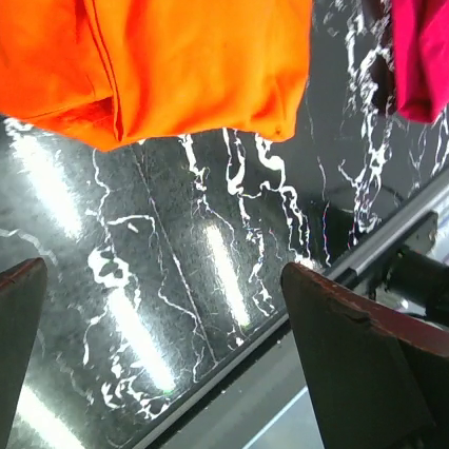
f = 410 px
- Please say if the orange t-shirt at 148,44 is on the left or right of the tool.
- Left.
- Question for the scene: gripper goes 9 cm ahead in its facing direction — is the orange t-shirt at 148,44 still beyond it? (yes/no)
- Yes.
